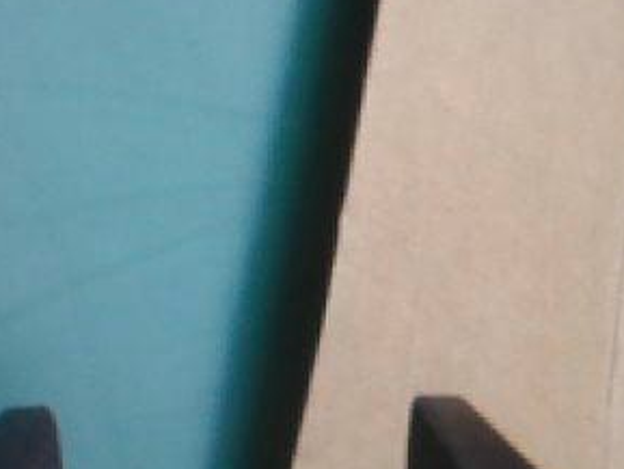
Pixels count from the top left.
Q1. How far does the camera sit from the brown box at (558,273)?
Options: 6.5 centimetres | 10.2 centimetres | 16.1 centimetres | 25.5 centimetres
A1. 25.5 centimetres

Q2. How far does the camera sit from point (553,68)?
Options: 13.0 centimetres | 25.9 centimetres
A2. 25.9 centimetres

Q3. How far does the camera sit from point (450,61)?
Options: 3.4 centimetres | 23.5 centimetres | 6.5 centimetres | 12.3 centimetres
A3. 23.5 centimetres

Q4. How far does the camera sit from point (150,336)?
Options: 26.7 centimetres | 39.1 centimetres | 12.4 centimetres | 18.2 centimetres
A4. 18.2 centimetres

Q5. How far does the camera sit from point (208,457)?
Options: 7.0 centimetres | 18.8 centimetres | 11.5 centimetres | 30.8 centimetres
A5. 18.8 centimetres

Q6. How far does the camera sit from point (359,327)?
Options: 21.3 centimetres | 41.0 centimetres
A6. 21.3 centimetres

